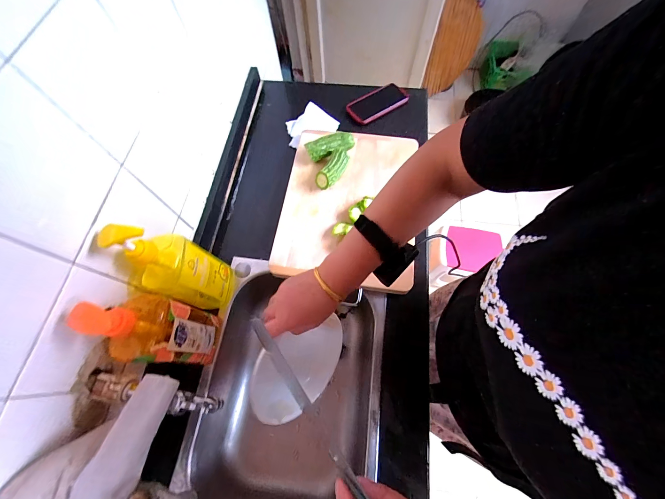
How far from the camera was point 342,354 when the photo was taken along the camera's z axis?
683 mm

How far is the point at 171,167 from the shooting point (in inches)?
24.24

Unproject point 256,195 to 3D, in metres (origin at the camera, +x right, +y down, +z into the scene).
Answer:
(-0.199, -0.142, 0.734)

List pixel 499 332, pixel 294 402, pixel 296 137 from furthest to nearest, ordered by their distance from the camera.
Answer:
pixel 296 137 → pixel 294 402 → pixel 499 332

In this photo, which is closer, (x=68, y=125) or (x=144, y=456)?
(x=144, y=456)

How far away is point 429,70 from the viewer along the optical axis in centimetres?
205.1

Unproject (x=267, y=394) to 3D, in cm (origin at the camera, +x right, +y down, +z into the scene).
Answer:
(-11.1, 24.7, 47.7)

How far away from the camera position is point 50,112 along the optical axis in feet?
1.589

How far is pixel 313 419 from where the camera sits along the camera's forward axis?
63.4 centimetres

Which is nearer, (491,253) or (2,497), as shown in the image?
(2,497)

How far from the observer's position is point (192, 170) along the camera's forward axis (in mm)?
644

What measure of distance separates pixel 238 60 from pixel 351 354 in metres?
1.183

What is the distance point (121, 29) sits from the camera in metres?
0.484

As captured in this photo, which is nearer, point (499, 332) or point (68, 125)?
point (499, 332)

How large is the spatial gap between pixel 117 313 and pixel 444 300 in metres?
0.609

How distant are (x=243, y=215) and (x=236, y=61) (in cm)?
79.6

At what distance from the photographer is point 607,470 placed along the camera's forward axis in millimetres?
163

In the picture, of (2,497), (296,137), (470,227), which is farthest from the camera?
(470,227)

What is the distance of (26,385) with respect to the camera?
1.044 ft

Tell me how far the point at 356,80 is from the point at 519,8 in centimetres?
108.1

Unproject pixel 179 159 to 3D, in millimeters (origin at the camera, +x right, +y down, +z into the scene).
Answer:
(-340, -201, 622)

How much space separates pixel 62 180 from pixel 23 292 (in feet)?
1.064

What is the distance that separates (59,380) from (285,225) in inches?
16.49
